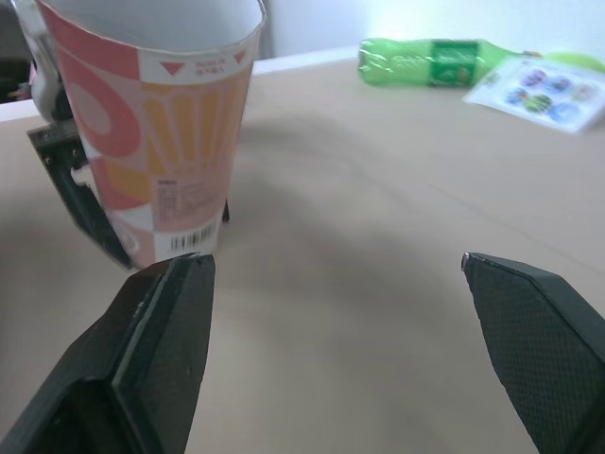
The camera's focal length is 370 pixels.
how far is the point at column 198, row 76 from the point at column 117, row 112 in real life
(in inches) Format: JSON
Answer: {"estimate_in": 1.4}
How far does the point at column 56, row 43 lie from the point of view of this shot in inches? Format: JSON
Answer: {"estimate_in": 5.0}
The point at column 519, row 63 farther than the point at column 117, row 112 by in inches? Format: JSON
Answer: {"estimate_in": 14.9}
